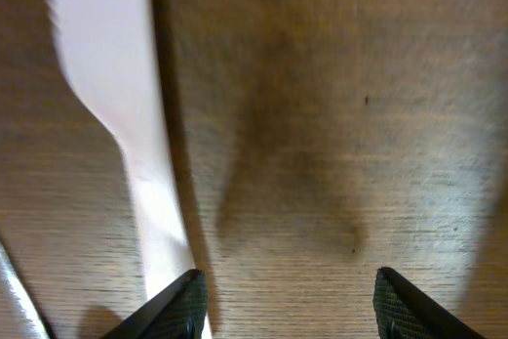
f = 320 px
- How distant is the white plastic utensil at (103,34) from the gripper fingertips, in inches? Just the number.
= 3.2
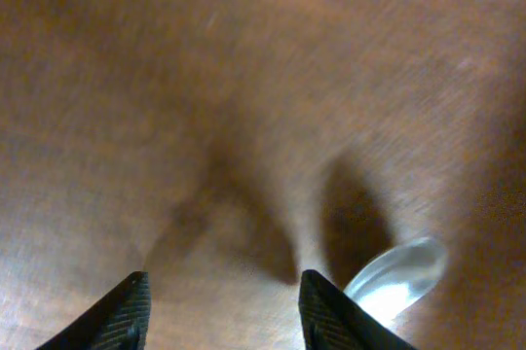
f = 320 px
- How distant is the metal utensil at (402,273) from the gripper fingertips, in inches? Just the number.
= 2.3
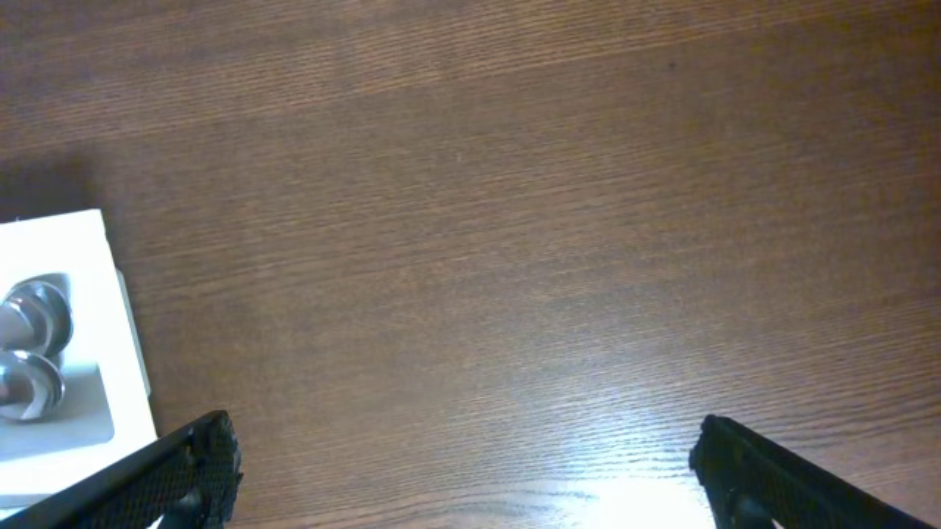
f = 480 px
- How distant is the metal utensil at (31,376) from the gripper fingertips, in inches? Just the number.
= 10.9
